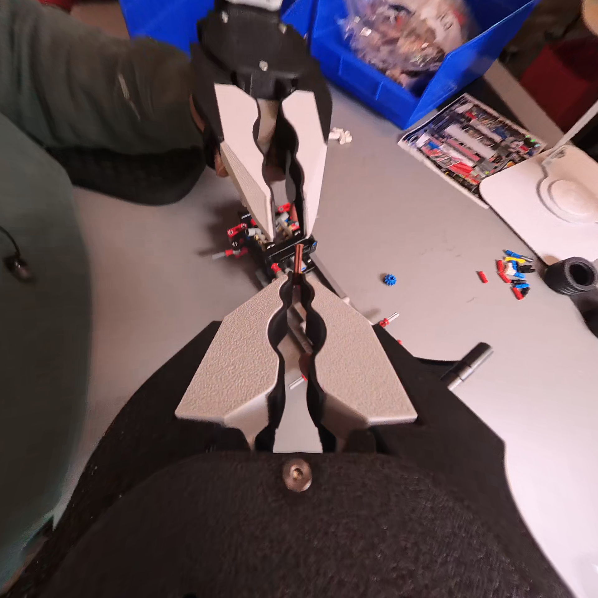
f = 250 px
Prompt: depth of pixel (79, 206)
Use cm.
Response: 29.9 centimetres

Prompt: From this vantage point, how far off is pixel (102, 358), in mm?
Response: 241 millimetres

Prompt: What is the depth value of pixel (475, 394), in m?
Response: 0.256 metres

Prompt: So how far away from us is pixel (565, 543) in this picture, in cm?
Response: 21.7 centimetres

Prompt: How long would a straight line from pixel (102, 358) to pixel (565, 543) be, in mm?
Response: 447 millimetres

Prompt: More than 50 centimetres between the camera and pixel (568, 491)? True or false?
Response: False

